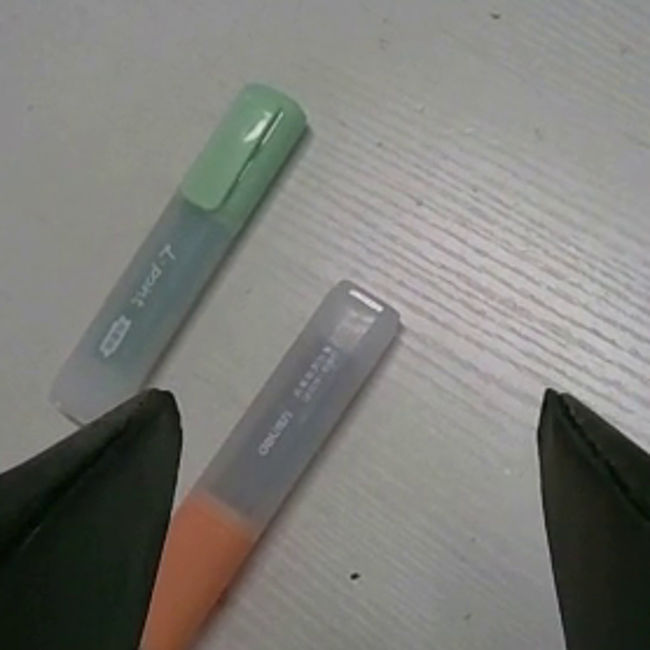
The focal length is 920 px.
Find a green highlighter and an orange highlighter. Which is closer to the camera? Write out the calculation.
Green highlighter: at (263, 129), depth ≈ 28.2 cm
Orange highlighter: at (225, 510), depth ≈ 25.5 cm
Depths: 25.5 < 28.2
Closer: orange highlighter
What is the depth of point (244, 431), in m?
0.262
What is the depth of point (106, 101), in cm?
30.9
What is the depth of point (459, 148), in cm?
28.6
